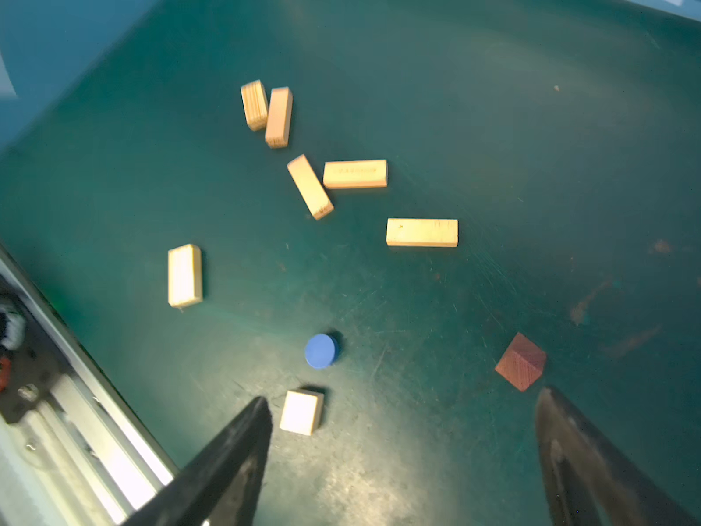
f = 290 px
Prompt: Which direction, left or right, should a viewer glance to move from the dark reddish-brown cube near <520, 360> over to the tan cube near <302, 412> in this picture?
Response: left

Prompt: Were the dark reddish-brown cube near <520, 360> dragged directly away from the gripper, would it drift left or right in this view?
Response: right

